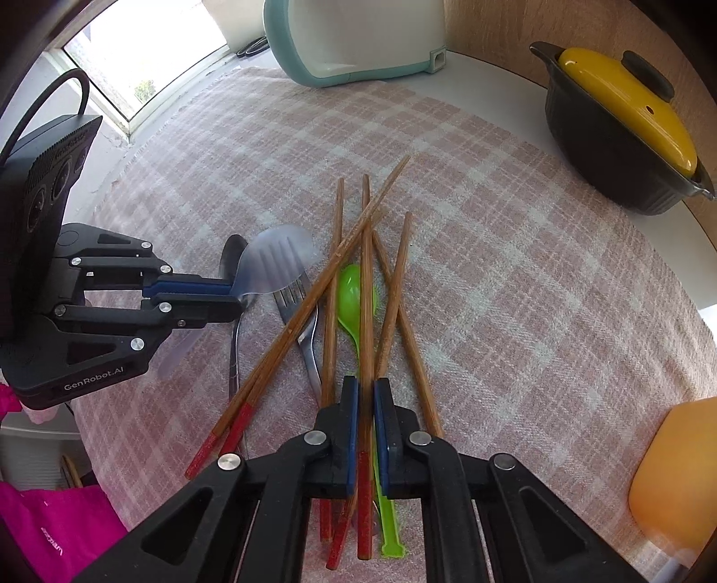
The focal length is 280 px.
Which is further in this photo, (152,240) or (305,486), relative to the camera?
(152,240)

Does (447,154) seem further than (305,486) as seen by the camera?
Yes

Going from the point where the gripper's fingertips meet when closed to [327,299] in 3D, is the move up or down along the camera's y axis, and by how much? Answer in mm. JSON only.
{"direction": "up", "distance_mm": 43}

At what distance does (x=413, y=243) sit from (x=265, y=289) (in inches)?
3.69

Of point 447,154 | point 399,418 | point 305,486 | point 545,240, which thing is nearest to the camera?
point 305,486

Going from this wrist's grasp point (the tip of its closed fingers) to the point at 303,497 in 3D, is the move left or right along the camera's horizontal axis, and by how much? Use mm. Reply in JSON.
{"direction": "left", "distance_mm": 17}

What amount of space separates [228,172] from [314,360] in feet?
0.63

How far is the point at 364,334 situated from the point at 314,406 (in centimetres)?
5.0

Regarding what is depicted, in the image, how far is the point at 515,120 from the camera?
0.17m

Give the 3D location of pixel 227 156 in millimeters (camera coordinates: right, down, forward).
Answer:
(-130, -153, 216)

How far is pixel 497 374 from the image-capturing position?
13.1cm

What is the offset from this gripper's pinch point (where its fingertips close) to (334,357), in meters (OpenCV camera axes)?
(-0.015, -0.013, 0.013)

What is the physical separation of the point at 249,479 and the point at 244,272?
123 mm

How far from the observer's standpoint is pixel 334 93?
21.5 cm

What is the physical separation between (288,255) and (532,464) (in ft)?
0.62

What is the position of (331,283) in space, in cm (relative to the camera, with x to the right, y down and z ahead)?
(-1.7, -1.6, 15.4)

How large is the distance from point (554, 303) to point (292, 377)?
0.16m

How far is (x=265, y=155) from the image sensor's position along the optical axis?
20.4 centimetres

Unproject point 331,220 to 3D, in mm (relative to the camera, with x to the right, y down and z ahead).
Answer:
(-19, -59, 172)

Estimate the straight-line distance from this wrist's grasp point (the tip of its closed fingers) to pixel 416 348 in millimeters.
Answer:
35

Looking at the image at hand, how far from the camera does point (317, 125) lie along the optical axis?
203 millimetres

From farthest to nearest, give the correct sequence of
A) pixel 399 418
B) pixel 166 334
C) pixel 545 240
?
pixel 545 240, pixel 166 334, pixel 399 418

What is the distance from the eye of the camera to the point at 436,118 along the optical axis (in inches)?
7.25

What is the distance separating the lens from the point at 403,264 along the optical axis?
154mm

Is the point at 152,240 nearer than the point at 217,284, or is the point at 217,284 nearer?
the point at 217,284

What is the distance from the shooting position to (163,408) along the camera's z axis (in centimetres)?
16.1

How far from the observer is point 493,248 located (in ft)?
0.49
